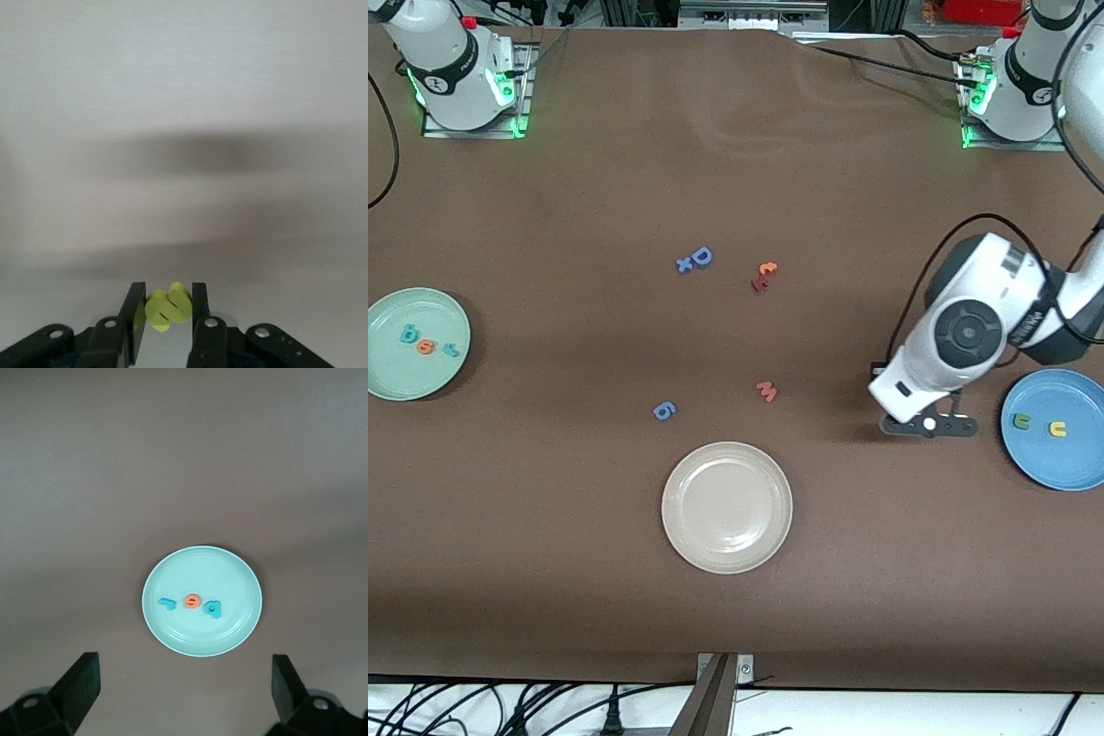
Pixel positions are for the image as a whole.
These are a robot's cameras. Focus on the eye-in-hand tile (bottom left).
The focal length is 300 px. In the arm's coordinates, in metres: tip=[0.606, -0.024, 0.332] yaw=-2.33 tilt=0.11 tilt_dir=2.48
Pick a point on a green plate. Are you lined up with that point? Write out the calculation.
Green plate: at (229, 567)
Going straight down, the gripper lands at: (196, 547)
Error right in the picture ~ 0.053 m
Error up in the picture ~ -0.039 m
Picture right, in the arm's axes = (cos(yaw), sin(yaw)) = (cos(-2.33), sin(-2.33)) = (-0.688, -0.725)
Picture up, in the arm's axes = (-sin(yaw), cos(yaw)) = (0.725, -0.688)
Move = error right * picture right + error up * picture up = 0.053 * (-0.688, -0.725) + (-0.039) * (0.725, -0.688) = (-0.065, -0.012) m
Target = tip + move = (0.606, -0.024) + (-0.065, -0.012) = (0.541, -0.036) m
Distance to move = sqrt((-0.065)**2 + (-0.012)**2) = 0.066 m
Lined up (within 0.02 m)? 0.066 >= 0.02, so no
